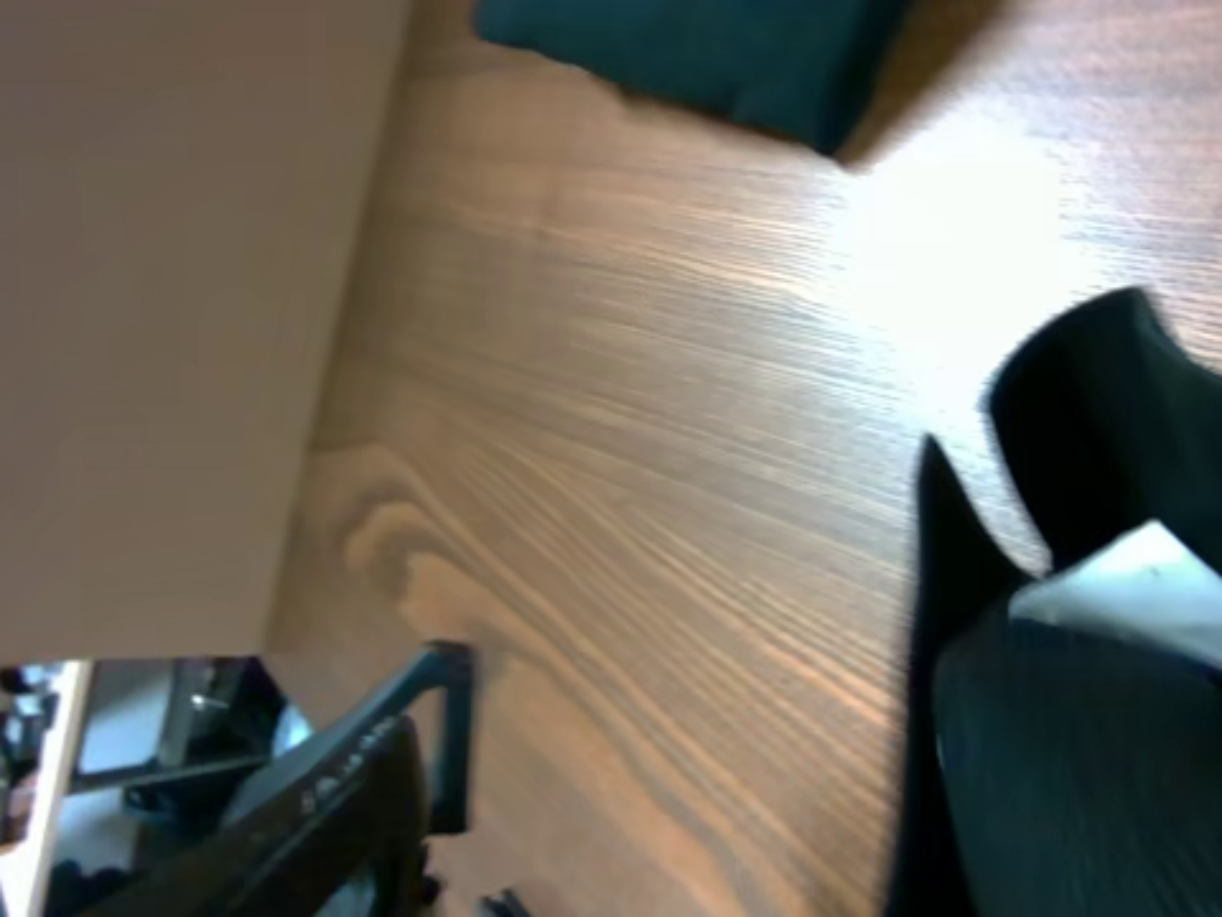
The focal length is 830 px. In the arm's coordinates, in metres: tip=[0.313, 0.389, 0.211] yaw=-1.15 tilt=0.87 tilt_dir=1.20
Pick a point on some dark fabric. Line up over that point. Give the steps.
Dark fabric: at (765, 62)
Where the gripper would land: (1167, 648)
Gap right in the picture ~ -0.123 m
Gap up in the picture ~ 0.230 m
Picture right, in the arm's axes = (cos(yaw), sin(yaw)) = (cos(-1.15), sin(-1.15)) = (0.408, -0.913)
Picture up, in the arm's axes = (-sin(yaw), cos(yaw)) = (0.913, 0.408)
Move = gap right * picture right + gap up * picture up = -0.123 * (0.408, -0.913) + 0.230 * (0.913, 0.408) = (0.160, 0.206) m
Target = tip + move = (0.313, 0.389) + (0.160, 0.206) = (0.473, 0.595) m
Length of the move = sqrt(0.160**2 + 0.206**2) = 0.261 m
Already lined up (within 0.02 m)? 0.261 >= 0.02, so no
